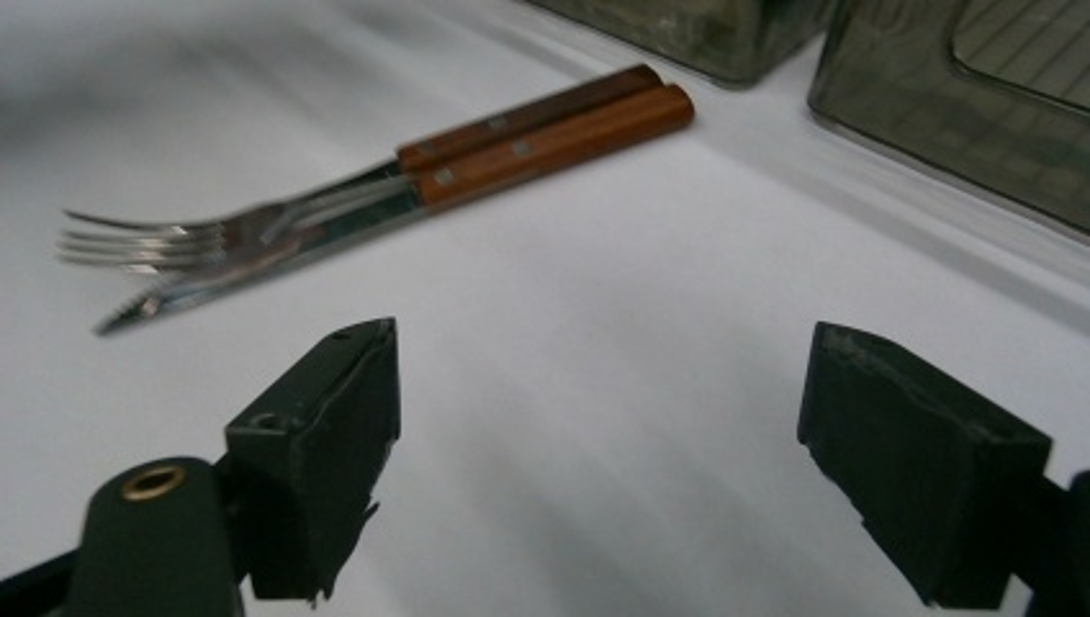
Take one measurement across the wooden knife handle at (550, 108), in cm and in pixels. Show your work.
True size ≈ 9.5 cm
Edges: (399, 162), (653, 72)
Apparent size = √((653 − 399)² + (162 − 72)²) = 269 px
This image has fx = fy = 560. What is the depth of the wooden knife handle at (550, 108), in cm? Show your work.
Distance = focal length × true size ÷ apparent size = 560 × 9.5 ÷ 269 = 19.8 cm
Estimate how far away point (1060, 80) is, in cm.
18.5
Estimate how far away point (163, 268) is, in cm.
18.2
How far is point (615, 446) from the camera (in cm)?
13.1
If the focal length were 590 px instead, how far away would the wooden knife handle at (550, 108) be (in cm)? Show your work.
Distance = focal length × true size ÷ apparent size = 590 × 9.5 ÷ 269 = 20.8 cm
